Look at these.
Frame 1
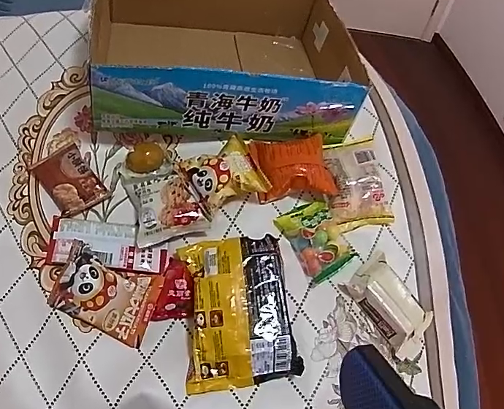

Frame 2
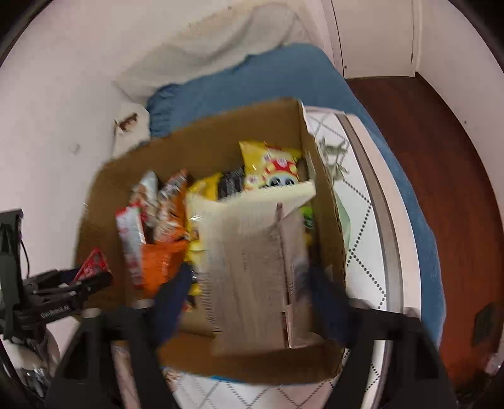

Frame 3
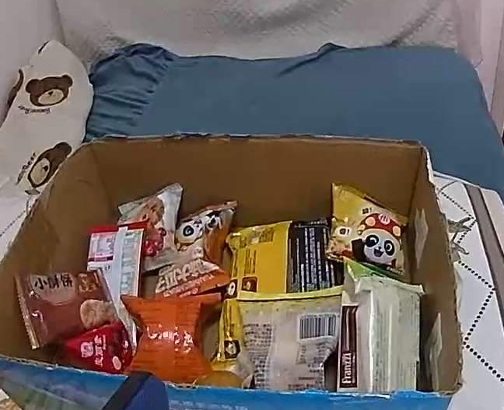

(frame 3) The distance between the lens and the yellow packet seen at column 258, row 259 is 42.6 cm.
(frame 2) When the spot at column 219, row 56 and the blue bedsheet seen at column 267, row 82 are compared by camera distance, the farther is the spot at column 219, row 56.
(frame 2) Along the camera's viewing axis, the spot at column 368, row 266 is 18.1 cm out.
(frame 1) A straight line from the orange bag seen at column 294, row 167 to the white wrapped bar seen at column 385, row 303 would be 19.1 cm long.
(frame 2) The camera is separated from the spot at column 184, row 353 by 14.4 cm.
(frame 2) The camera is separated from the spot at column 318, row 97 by 74.1 cm.
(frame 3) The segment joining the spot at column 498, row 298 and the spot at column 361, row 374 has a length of 16.8 cm.
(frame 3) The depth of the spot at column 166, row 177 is 49.2 cm.
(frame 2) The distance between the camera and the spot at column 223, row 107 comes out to 94.5 cm.
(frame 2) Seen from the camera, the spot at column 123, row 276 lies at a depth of 28.8 cm.
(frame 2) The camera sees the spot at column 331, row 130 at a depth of 27.4 cm.
